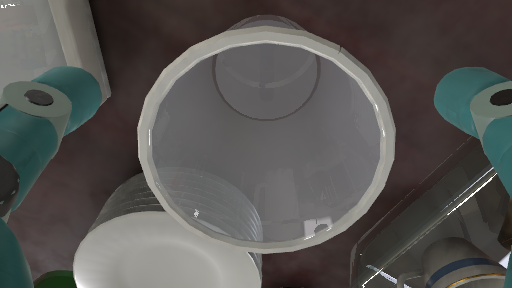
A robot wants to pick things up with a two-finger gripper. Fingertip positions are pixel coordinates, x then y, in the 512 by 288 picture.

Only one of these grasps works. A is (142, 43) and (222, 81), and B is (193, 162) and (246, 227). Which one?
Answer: A

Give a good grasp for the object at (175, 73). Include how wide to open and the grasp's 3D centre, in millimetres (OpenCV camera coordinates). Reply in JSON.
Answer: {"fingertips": [[333, 129], [400, 130]], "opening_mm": 33, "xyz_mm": [55, -7, 177]}

